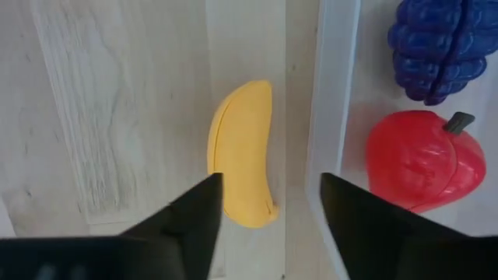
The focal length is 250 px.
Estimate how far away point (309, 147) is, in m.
0.172
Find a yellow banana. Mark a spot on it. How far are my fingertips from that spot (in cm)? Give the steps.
Where the fingertips would meet: pixel (274, 186), depth: about 11.0 cm
Yellow banana: pixel (239, 133), depth: about 13.7 cm
Forward = object depth - fingertip depth = 13.7 - 11.0 = 2.7 cm
Right of the fingertips: about -1.7 cm
Down from the fingertips: about -2.4 cm
Straight-line distance = sqrt(forward^2 + right^2 + down^2) = sqrt(2.7^2 + (-1.7)^2 + (-2.4)^2) = 4.0 cm
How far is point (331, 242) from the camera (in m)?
0.195
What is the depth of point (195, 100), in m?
0.157
